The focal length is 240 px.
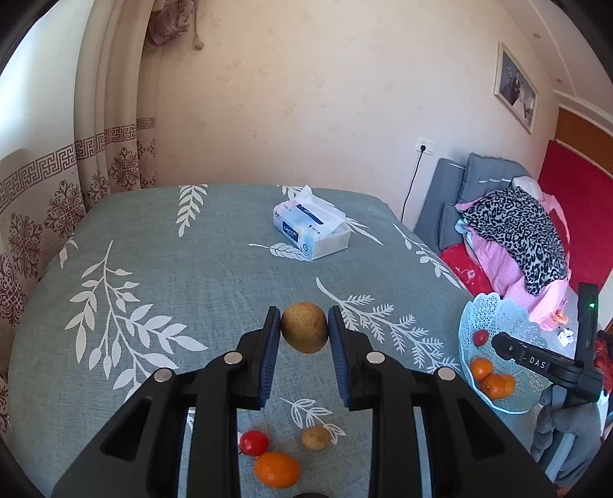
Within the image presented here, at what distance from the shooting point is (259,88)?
0.869 meters

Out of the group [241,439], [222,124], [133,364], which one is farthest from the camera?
[222,124]

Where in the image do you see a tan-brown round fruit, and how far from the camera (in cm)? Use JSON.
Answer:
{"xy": [304, 326], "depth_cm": 11.7}

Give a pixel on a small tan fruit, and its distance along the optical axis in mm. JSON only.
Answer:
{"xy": [315, 438], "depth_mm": 166}

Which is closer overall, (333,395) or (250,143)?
(333,395)

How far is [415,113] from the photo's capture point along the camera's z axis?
3.716ft

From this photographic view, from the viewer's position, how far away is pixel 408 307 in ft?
1.170

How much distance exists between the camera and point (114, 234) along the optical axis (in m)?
0.341

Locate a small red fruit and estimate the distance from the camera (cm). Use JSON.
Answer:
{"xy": [254, 443], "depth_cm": 15.5}

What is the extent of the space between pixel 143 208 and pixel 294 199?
328 millimetres

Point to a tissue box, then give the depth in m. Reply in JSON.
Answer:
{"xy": [310, 232], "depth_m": 0.390}

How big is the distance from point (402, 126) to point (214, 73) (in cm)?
106.3

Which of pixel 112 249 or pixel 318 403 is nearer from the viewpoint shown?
pixel 318 403

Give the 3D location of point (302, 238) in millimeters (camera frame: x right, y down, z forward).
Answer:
(-3, -24, 400)

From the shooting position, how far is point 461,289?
39.8 centimetres

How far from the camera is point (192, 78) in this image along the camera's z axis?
0.740m

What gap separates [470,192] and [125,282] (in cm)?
184.0

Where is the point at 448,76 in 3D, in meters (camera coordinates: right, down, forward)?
(0.951, -1.165, 0.996)

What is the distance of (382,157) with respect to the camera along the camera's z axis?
1.262 meters

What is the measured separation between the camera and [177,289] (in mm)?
296

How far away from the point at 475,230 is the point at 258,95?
1.469 m

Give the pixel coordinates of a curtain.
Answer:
(57,192)

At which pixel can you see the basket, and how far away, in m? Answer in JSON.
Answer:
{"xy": [494, 318], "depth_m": 0.307}
